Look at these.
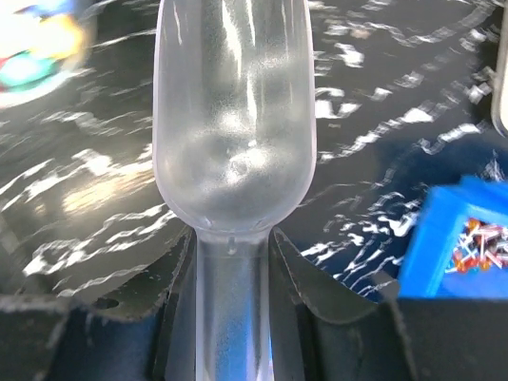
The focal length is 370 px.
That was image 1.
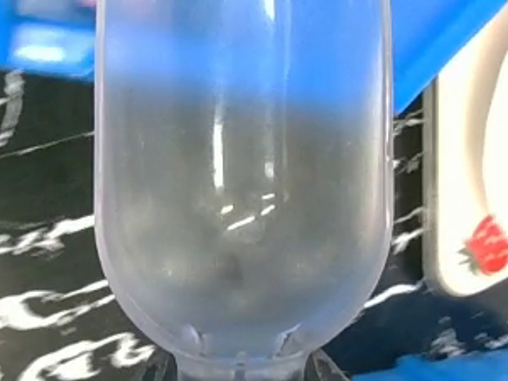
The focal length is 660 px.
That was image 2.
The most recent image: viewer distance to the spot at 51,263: 322 millimeters
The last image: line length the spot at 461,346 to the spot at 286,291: 432 millimeters
